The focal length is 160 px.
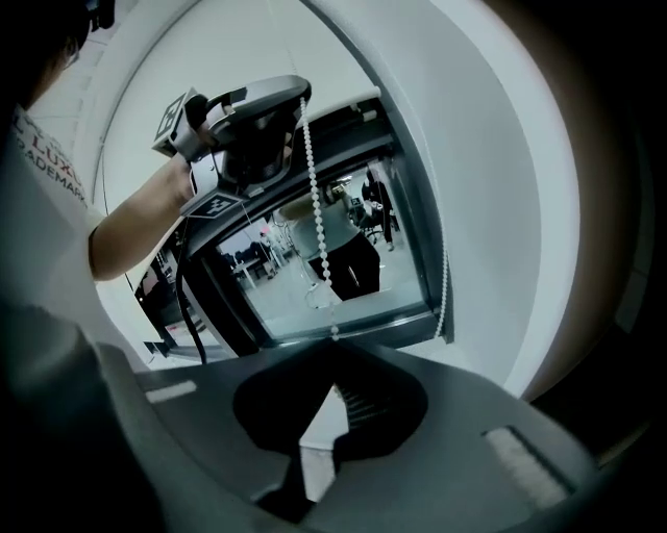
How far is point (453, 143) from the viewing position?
0.554ft

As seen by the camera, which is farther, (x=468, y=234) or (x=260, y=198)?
(x=260, y=198)

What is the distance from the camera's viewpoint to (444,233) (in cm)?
31.6

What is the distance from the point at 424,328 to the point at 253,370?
1.910 ft

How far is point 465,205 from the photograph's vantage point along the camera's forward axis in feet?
0.71

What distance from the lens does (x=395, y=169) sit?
1.273 ft

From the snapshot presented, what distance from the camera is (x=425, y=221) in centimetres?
36.7

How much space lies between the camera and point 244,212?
43.3 cm

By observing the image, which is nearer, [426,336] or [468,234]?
[468,234]

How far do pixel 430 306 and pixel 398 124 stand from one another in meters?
0.57

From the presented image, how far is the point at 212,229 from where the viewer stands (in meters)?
0.47

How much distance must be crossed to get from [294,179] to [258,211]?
0.508ft

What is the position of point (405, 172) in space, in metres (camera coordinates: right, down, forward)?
(0.171, -0.226, 0.339)

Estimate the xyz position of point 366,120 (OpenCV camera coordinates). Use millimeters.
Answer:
(73, -349, 301)

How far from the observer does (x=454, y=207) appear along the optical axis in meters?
0.25

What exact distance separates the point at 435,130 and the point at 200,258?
0.91m
